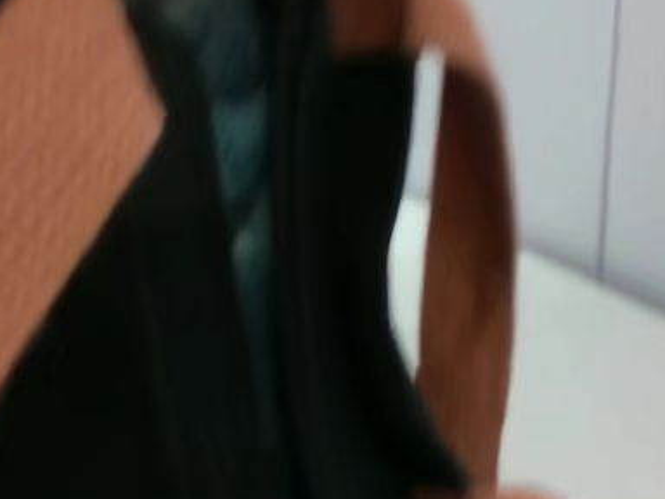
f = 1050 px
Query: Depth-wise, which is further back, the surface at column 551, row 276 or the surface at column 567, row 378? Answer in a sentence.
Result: Between the surface at column 567, row 378 and the surface at column 551, row 276, the one that lies farther from the camera is the surface at column 551, row 276.
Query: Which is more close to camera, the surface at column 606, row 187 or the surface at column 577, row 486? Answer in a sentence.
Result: Of the surface at column 606, row 187 and the surface at column 577, row 486, the one in front from the camera's view is the surface at column 577, row 486.
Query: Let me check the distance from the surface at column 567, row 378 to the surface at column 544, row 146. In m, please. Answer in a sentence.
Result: The surface at column 567, row 378 and the surface at column 544, row 146 are 0.141 m apart.
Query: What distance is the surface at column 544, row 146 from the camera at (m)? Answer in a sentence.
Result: The surface at column 544, row 146 sits 0.614 m from the camera.
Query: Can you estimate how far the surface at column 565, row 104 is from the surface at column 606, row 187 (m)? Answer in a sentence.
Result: Going straight from the surface at column 606, row 187 to the surface at column 565, row 104 covers 0.052 m.
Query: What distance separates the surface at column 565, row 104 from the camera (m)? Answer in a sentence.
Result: The distance between the camera and the surface at column 565, row 104 comes out to 0.595 m.
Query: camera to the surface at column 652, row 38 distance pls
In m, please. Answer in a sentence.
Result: From the viewpoint of this photo, the surface at column 652, row 38 is 0.541 m away.
